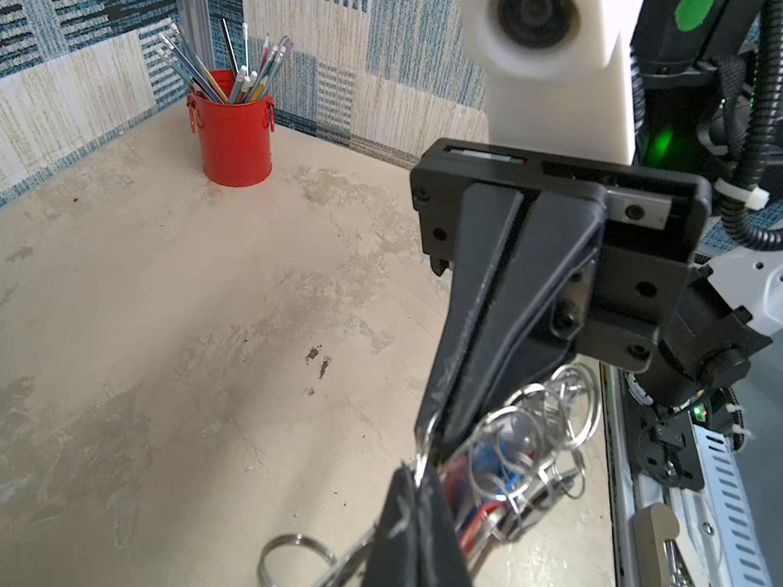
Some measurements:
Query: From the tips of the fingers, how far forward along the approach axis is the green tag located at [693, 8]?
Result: Close to 0.119 m.
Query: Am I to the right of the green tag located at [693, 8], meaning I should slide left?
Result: No.
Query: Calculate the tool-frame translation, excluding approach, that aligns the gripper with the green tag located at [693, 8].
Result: Go 0.111 m right and 0.093 m up.
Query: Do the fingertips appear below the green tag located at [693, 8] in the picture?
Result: Yes.
